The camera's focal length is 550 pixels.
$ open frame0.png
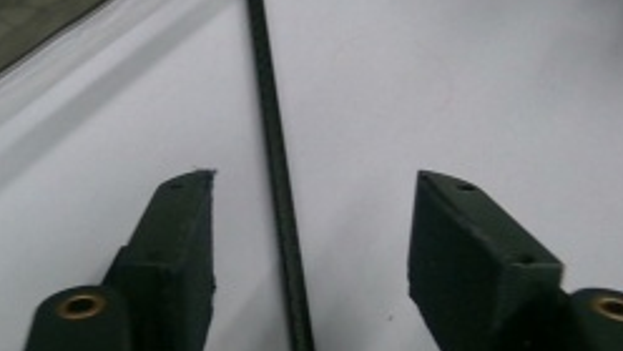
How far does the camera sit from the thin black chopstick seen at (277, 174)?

14.6 centimeters

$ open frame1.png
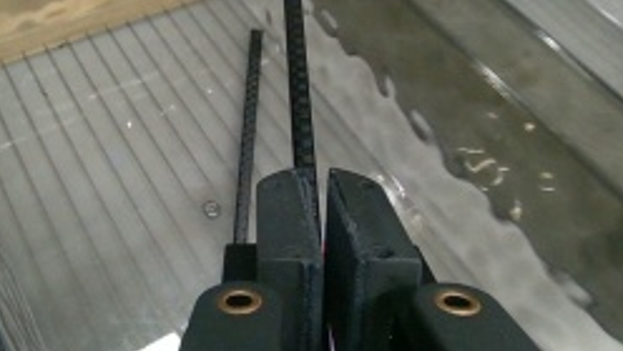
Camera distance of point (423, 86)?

19.9 centimeters

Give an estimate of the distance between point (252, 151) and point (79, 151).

7.3 centimeters

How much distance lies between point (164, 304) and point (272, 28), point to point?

15.1 centimeters

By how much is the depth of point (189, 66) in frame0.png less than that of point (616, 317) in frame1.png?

4.1 centimeters

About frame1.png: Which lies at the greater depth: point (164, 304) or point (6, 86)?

point (6, 86)

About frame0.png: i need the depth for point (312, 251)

13.6 centimeters

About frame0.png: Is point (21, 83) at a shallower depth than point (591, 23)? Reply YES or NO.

YES

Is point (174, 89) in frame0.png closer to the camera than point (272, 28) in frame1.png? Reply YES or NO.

YES

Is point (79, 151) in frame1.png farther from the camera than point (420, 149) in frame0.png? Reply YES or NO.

YES

